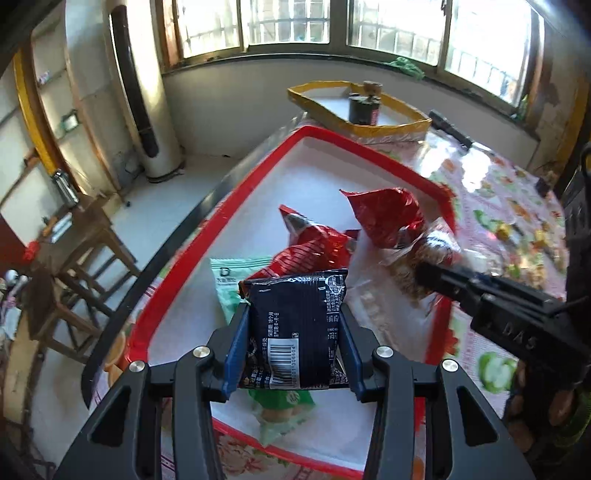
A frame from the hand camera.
<question>is the point at 194,117 nearer to camera compared to the point at 151,326
True or false?</question>
<answer>false</answer>
<question>Estimate depth: the point at 135,231. Give it in metres. Reply in plain English.</question>
<answer>The range from the camera to the point at 135,231 is 1.310 meters.</answer>
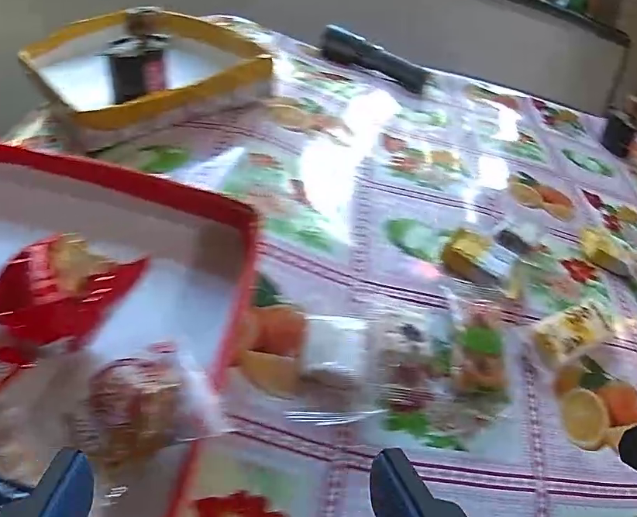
<question>is the point at 504,67 nearer to camera compared to the point at 222,119
True or false?</question>
<answer>false</answer>
<question>Estimate depth: the point at 555,122. Give it in metres. Reply in plain English.</question>
<answer>The range from the camera to the point at 555,122 is 0.631 meters.</answer>
